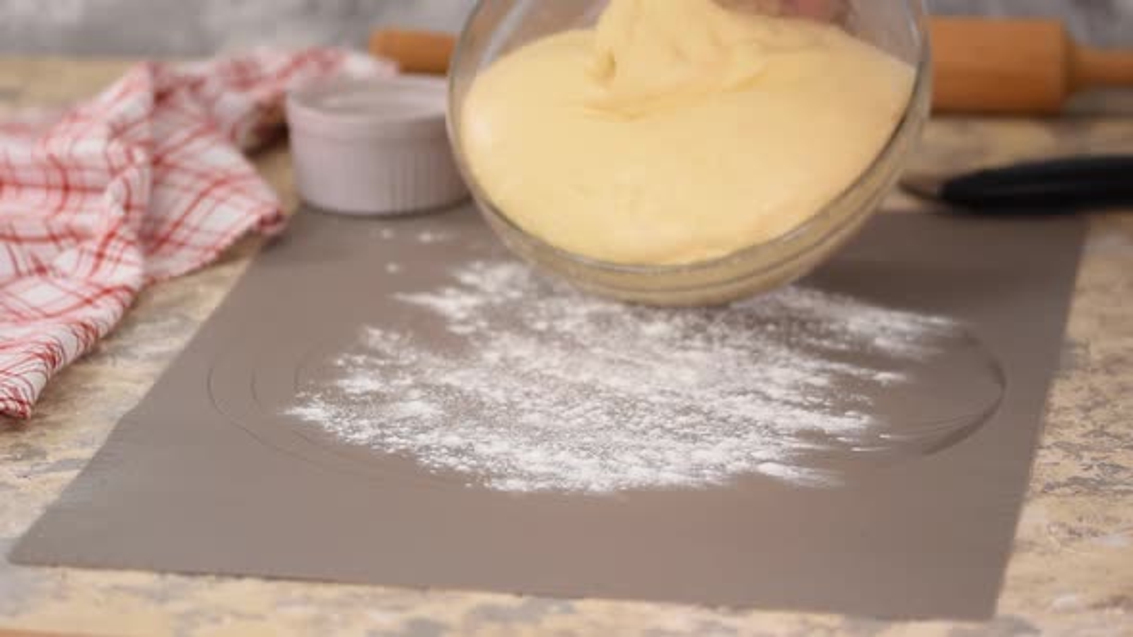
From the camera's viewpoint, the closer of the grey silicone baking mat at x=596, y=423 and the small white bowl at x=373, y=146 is the grey silicone baking mat.
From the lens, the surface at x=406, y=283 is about 121.7 cm away.
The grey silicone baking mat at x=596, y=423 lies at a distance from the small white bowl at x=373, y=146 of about 27.4 cm.
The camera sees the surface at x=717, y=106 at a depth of 108.9 cm.
